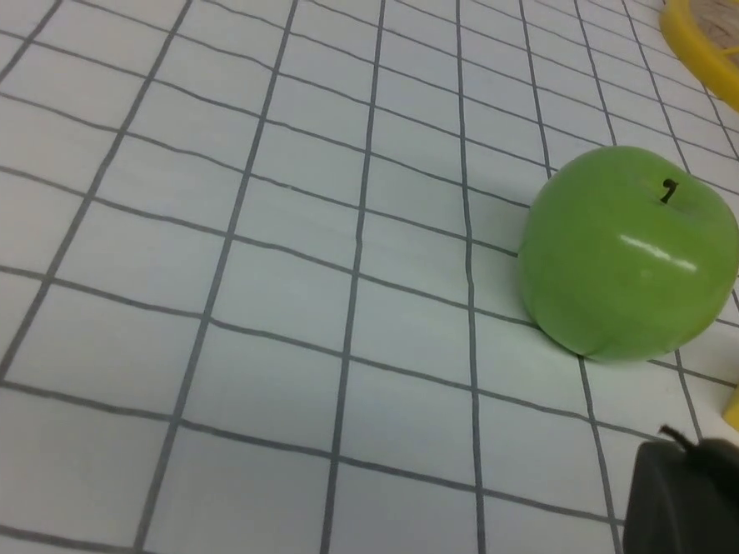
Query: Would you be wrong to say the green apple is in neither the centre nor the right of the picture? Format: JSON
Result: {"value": "yes"}
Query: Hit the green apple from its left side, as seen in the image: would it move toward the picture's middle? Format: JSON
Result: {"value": "no"}
